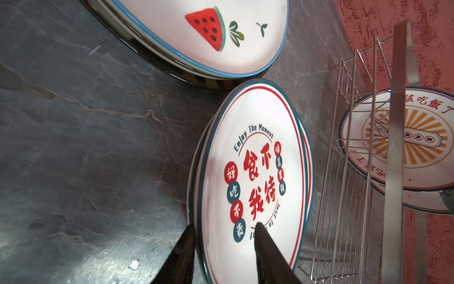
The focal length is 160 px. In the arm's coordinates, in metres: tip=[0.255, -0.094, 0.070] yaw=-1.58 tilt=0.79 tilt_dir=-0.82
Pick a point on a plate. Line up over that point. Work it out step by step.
Plate: pixel (253, 164)
Where the gripper would land: (182, 204)
Gap right in the image ≈ 0.076 m
Gap up in the image ≈ 0.031 m
Image right, in the arm's axes = (cos(yaw), sin(yaw)) = (cos(-1.58), sin(-1.58)) = (-0.009, -1.000)
Image up, in the arm's axes = (-sin(yaw), cos(yaw)) = (1.000, -0.009)
Move = gap right · image right + gap up · image up = 0.076 · (-0.009, -1.000) + 0.031 · (1.000, -0.009) = (0.030, -0.076) m
Target = tip + move = (0.255, -0.094) + (0.030, -0.076) = (0.285, -0.170) m
Distance to move = √(0.030² + (-0.076)²) = 0.082 m
Already lined up (within 0.02 m)? 0.082 ≥ 0.02, so no
